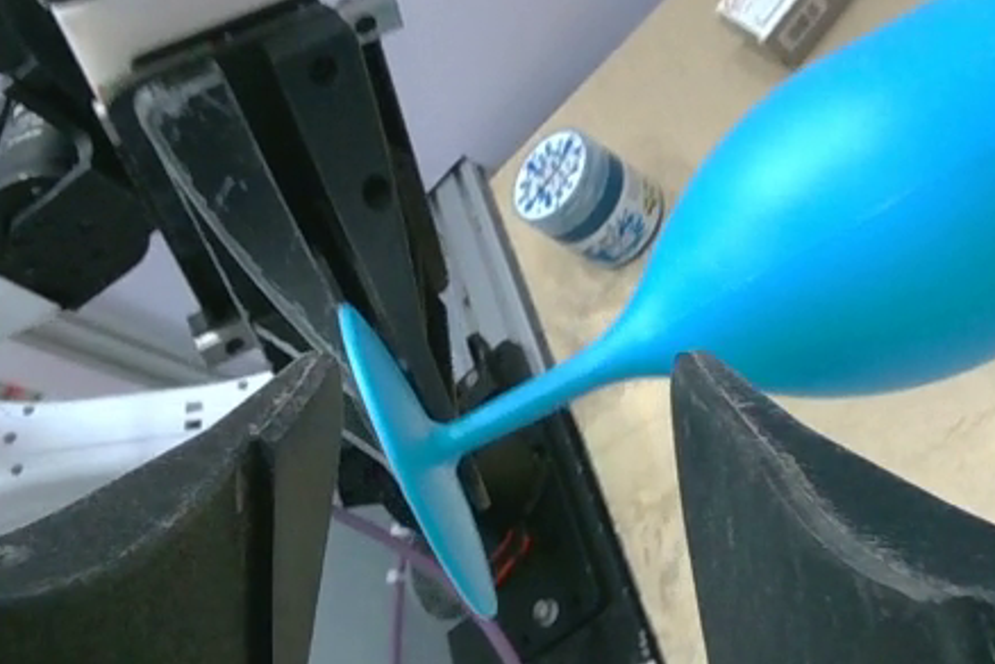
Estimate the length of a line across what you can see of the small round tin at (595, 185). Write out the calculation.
Physical size ≈ 6.1 cm
Edge pixels: (561, 241), (615, 154)
Size in the image = √((615 − 561)² + (241 − 154)²) = 102 px
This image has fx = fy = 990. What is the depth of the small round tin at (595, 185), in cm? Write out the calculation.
Distance = focal length × physical size / size in the image = 990 × 6.1 / 102 = 59.2 cm
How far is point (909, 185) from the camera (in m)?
0.188
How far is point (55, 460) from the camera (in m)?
0.472
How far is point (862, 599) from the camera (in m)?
0.068
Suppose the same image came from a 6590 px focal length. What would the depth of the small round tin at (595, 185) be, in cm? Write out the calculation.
Distance = focal length × physical size / size in the image = 6590 × 6.1 / 102 = 394.1 cm
